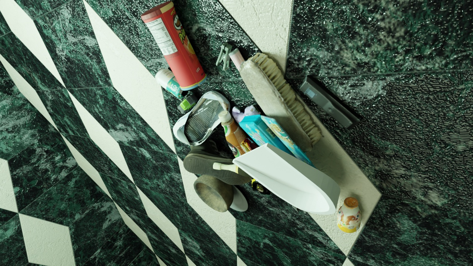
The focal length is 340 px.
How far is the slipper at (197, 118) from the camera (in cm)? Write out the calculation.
Opposite edges: (180, 141), (225, 96)
Real size across the view ≈ 19.5 cm
Size in the image = sqrt((225 - 180)^2 + (141 - 96)^2) = 64 px
Distance = focal length * real size / size in the image = 340 * 19.5 / 64 = 103.6 cm
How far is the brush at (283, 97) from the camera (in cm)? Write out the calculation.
Opposite edges: (249, 58), (311, 149)
Real size across the view ≈ 26.1 cm
Size in the image = sqrt((311 - 249)^2 + (149 - 58)^2) = 110 px
Distance = focal length * real size / size in the image = 340 * 26.1 / 110 = 80.7 cm
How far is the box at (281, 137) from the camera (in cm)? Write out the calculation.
Opposite edges: (239, 123), (313, 166)
Real size across the view ≈ 21.4 cm
Size in the image = sqrt((313 - 239)^2 + (166 - 123)^2) = 86 px
Distance = focal length * real size / size in the image = 340 * 21.4 / 86 = 84.6 cm
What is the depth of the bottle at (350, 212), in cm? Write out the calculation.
Opposite edges: (350, 196), (349, 232)
Real size across the view ≈ 9.6 cm
Size in the image = sqrt((350 - 349)^2 + (232 - 196)^2) = 36 px
Distance = focal length * real size / size in the image = 340 * 9.6 / 36 = 90.7 cm
